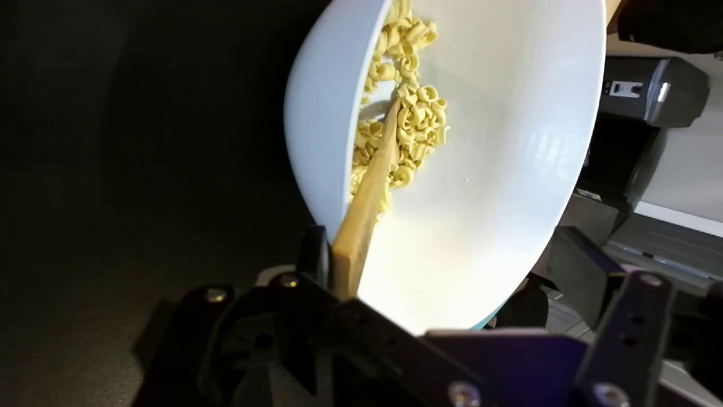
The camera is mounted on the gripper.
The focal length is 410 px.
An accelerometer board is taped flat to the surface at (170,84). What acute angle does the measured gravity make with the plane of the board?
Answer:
approx. 90 deg
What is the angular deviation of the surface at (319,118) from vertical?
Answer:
approx. 13 deg
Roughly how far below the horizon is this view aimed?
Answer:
approx. 43 deg
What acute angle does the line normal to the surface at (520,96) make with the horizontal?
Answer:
approx. 15 deg
